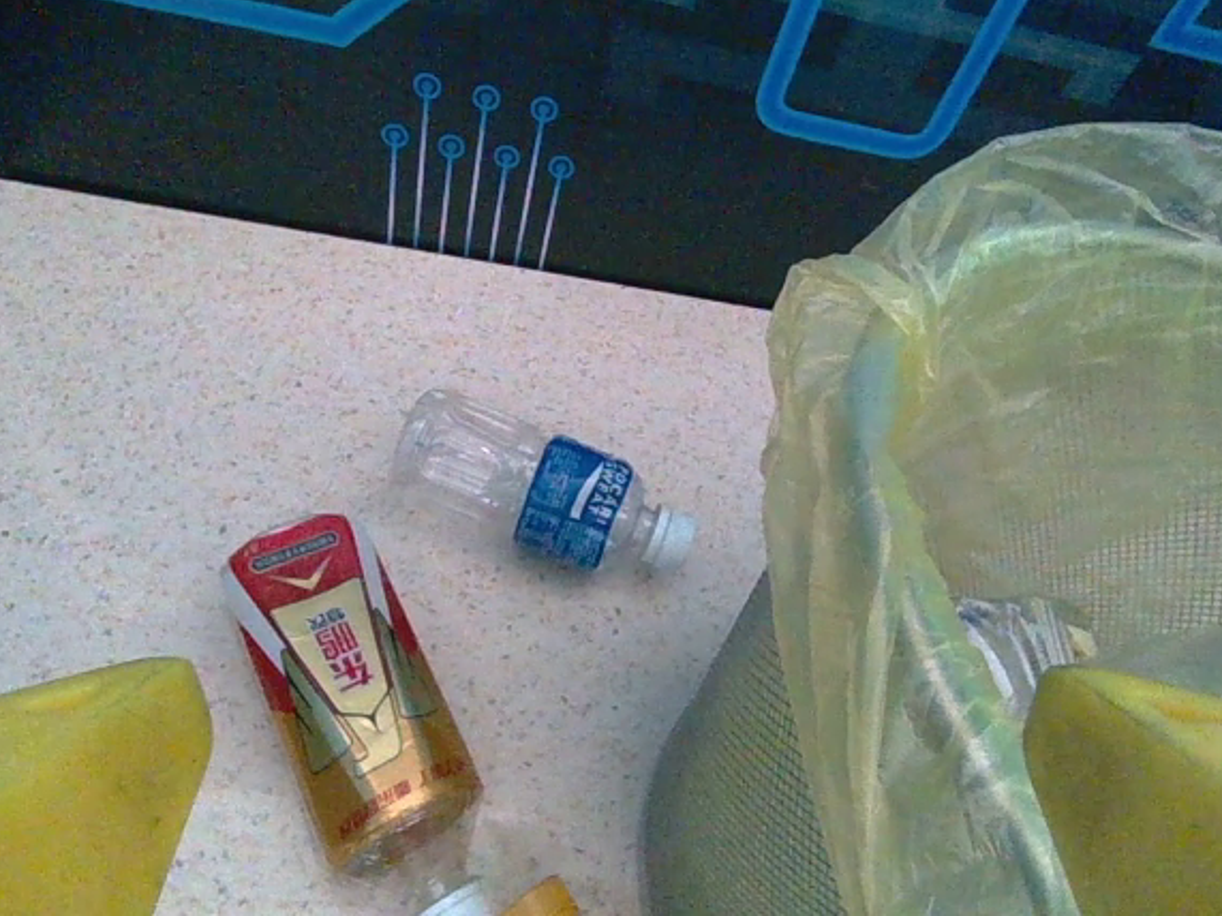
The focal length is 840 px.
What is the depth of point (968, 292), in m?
0.239
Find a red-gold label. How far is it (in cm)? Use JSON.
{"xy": [358, 707], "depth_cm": 32.6}
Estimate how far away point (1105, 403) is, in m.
0.303
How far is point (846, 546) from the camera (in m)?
0.154
